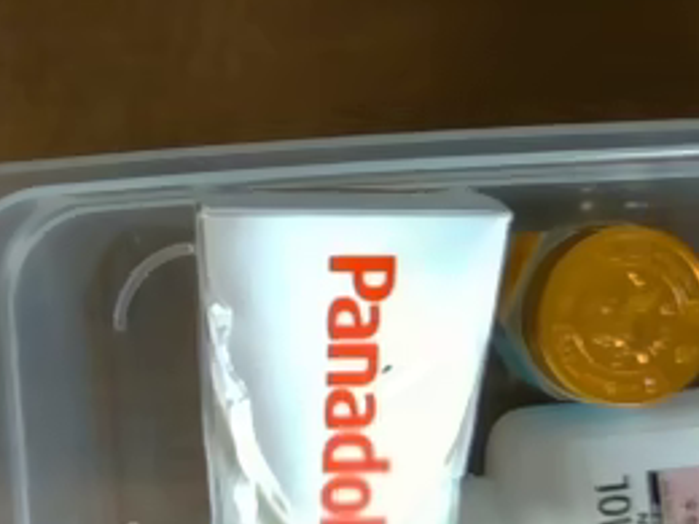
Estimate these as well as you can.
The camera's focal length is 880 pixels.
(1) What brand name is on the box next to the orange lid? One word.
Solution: Panadol
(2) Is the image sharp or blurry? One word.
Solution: Blurry
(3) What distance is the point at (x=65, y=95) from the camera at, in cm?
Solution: 24
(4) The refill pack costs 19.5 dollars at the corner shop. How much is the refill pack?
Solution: The refill pack costs 19.5 dollars.
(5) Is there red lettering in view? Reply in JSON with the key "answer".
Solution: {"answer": "yes"}
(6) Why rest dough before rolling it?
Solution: Resting relaxes the gluten, so the dough rolls out more easily.
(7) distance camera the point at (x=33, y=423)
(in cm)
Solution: 24
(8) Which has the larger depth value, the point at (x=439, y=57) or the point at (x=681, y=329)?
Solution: point at (x=439, y=57)
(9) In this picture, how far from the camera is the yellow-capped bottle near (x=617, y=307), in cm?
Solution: 20
